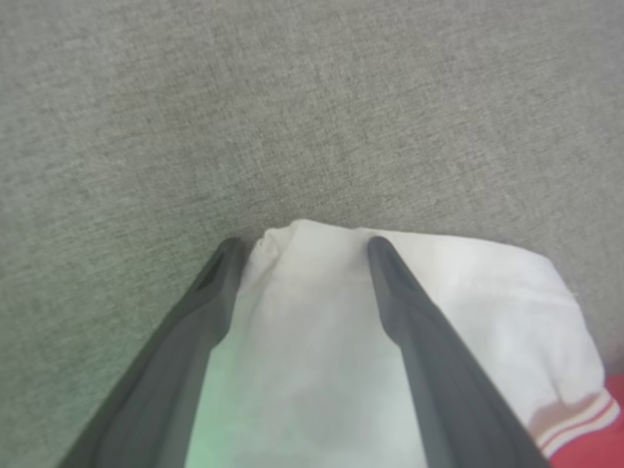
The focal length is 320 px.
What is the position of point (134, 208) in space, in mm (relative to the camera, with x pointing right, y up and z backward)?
(-50, 7, -89)

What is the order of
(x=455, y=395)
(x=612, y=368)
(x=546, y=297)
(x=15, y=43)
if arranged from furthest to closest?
(x=612, y=368)
(x=546, y=297)
(x=15, y=43)
(x=455, y=395)

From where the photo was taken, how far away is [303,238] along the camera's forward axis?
0.099m

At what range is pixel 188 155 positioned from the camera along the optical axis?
91 mm

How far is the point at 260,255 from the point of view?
0.098m

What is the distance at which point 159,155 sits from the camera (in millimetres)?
90

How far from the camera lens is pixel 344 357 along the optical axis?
0.104 meters

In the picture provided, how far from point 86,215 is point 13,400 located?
0.056 metres

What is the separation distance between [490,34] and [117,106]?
4.90 inches

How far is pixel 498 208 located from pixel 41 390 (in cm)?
15.4

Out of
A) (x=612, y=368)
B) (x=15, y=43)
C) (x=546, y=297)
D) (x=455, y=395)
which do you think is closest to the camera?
(x=455, y=395)

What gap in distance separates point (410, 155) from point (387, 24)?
0.043 m

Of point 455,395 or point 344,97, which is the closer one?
point 455,395

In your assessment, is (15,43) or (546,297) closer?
(15,43)

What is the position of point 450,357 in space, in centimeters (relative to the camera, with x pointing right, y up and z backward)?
(2.8, -2.5, -6.5)

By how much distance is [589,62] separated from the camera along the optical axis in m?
0.117

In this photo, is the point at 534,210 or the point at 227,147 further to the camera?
the point at 534,210

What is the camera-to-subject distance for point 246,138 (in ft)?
0.308

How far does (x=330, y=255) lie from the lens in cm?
10.1

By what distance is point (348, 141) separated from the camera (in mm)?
100

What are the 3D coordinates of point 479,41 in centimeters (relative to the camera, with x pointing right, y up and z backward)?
(5.9, 6.8, -10.7)

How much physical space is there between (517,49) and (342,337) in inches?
4.72

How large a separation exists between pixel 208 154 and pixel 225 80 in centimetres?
2.2
